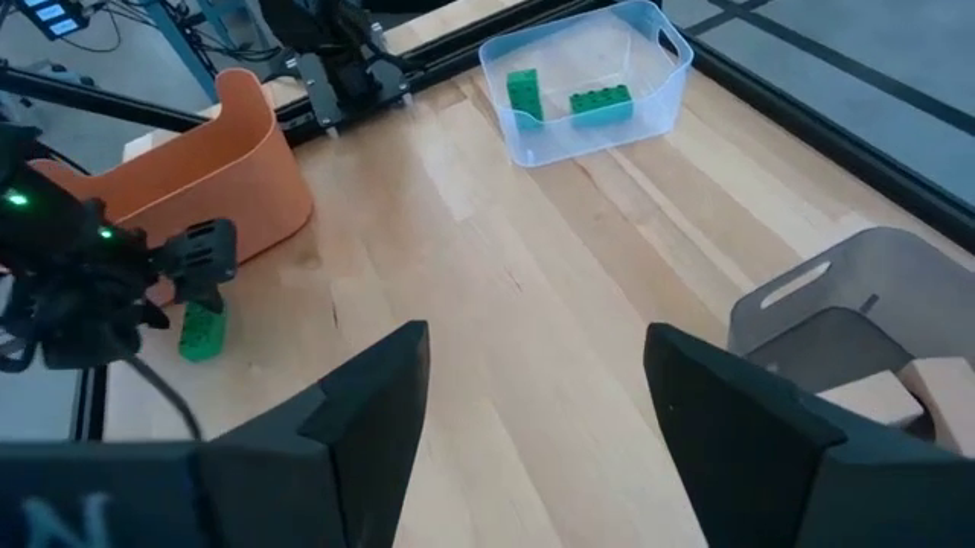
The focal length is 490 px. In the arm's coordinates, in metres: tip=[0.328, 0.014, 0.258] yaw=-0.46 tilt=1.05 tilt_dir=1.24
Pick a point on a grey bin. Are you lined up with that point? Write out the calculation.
Grey bin: at (846, 326)
Going straight down, the gripper lands: below the image
Error right in the image ~ 0.206 m
Error up in the image ~ 0.139 m
Image right, in the arm's axes = (cos(yaw), sin(yaw)) = (cos(-0.46), sin(-0.46)) = (0.896, -0.444)
Image up, in the arm's axes = (-sin(yaw), cos(yaw)) = (0.444, 0.896)
Move = error right * image right + error up * image up = 0.206 * (0.896, -0.444) + 0.139 * (0.444, 0.896) = (0.246, 0.033) m
New position = tip + move = (0.328, 0.014) + (0.246, 0.033) = (0.574, 0.047) m
Length of the move = sqrt(0.246**2 + 0.033**2) = 0.248 m
Lined up (within 0.02 m)? 0.248 >= 0.02, so no
